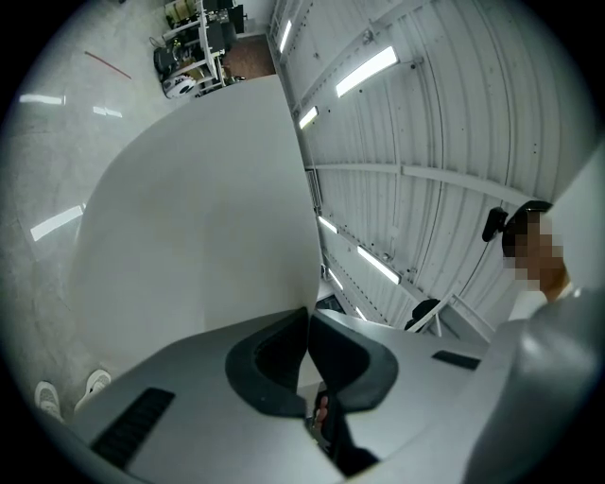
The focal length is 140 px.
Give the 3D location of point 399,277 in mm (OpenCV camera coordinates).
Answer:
(2112, 810, 2785)

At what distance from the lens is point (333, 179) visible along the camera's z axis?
4.006 m

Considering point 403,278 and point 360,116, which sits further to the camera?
point 403,278

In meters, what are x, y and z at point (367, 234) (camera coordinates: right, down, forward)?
(1.673, -0.171, 3.622)

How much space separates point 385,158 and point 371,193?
84.1 cm

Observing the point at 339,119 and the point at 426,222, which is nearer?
the point at 426,222

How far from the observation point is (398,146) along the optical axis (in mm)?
1734

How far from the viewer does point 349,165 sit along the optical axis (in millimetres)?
2996

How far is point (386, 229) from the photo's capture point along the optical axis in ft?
9.394

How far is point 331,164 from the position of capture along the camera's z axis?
3740 millimetres

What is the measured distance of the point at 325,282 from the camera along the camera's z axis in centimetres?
580.3

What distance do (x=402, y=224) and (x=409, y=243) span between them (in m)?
0.399

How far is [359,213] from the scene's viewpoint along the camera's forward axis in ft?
11.627

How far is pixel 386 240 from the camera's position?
2993 mm

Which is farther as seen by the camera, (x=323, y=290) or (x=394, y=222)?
(x=323, y=290)

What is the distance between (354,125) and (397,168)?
1275mm

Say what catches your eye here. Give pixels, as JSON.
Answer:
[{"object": "ceiling", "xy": [425, 143]}]

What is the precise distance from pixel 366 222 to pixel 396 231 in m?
0.934
